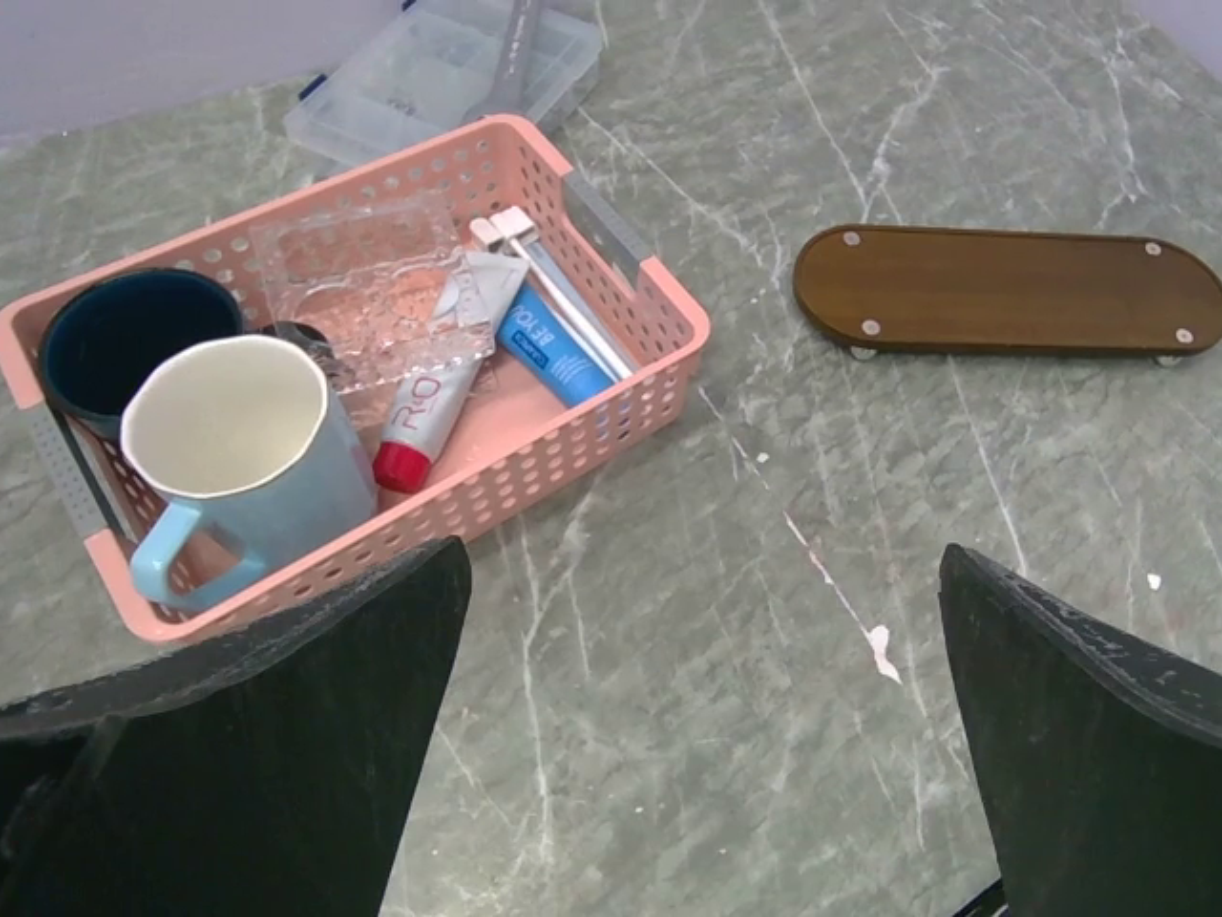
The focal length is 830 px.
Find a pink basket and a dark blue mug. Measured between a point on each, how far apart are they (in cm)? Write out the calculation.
Pink basket: at (526, 444), depth ~ 40.5 cm
Dark blue mug: at (155, 310), depth ~ 41.7 cm
Difference in the image plane ~ 20.6 cm
Depth difference = 41.7 - 40.5 = 1.2 cm
Total distance = sqrt(difference in the image plane**2 + depth difference**2) = sqrt(20.6**2 + 1.2**2) = 20.6 cm
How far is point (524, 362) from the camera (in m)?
0.50
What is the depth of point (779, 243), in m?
0.59
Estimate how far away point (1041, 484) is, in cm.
51.3
